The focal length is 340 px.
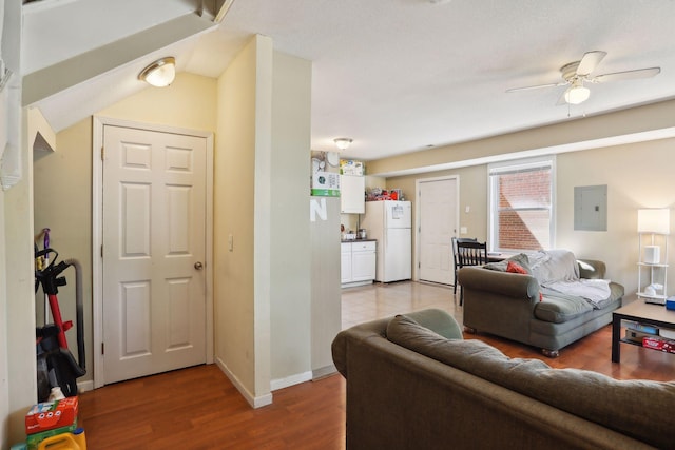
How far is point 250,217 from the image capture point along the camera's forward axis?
7.41 ft

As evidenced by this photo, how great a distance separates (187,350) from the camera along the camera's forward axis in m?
2.82

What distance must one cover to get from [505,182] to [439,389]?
5296 mm

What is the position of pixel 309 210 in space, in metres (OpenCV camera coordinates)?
(-0.21, -0.11, 2.59)

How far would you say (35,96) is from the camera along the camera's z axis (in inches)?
58.9

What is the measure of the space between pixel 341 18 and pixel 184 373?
2845mm

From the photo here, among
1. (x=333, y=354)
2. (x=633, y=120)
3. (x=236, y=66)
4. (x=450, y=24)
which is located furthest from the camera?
(x=633, y=120)

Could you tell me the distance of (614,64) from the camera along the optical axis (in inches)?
105

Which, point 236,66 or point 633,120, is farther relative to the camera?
point 633,120

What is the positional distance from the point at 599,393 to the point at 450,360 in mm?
423

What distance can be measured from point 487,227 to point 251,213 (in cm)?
475

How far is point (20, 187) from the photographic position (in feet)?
4.95

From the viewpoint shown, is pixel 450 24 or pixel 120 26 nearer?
pixel 120 26

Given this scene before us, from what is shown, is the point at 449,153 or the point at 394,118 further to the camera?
the point at 449,153

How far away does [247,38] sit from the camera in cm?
228

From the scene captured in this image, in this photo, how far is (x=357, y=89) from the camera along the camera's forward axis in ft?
10.5

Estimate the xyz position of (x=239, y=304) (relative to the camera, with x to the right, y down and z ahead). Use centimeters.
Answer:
(-70, 57, 243)

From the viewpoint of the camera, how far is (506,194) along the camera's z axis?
5613 mm

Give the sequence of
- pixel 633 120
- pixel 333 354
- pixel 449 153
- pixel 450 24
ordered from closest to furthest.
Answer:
1. pixel 333 354
2. pixel 450 24
3. pixel 633 120
4. pixel 449 153

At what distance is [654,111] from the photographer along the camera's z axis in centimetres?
356

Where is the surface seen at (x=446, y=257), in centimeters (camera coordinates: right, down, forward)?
(207, 62, 639)

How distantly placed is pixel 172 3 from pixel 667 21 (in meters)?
2.94

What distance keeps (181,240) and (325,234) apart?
1.19m
